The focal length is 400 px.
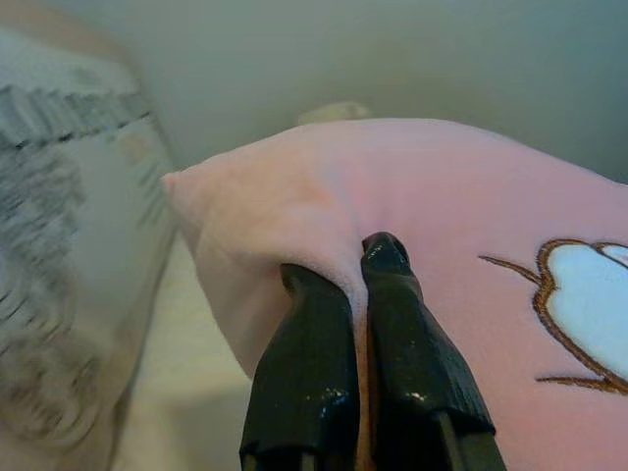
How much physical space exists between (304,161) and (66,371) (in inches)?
11.57

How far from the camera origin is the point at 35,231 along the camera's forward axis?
1.274 ft

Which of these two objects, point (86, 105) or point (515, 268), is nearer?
point (515, 268)

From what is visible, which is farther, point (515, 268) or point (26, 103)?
point (26, 103)

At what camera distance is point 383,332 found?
6.8 centimetres

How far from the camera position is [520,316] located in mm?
101

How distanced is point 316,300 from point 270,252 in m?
0.025

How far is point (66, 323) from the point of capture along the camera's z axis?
1.174ft

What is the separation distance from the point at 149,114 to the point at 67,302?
33.77 inches

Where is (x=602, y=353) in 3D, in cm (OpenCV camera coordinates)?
(6.9, 2.8, 9.6)

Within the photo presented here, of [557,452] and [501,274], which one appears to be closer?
[557,452]

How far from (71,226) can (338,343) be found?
1.573ft

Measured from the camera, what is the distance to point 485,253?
119 mm

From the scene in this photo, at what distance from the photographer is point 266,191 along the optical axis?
0.130m

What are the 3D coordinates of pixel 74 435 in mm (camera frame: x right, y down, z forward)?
(-173, 142, 287)

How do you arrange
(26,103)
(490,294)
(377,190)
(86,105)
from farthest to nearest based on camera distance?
(86,105), (26,103), (377,190), (490,294)

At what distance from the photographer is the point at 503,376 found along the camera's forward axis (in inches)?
3.40

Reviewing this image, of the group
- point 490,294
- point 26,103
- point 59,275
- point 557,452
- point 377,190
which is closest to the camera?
point 557,452

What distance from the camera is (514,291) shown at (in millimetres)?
108

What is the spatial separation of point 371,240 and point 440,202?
45 mm

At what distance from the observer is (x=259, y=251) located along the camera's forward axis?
0.099 metres

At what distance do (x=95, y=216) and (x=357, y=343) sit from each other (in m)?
0.534

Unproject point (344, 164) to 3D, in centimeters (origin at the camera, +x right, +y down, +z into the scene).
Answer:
(1.0, -2.4, 13.5)
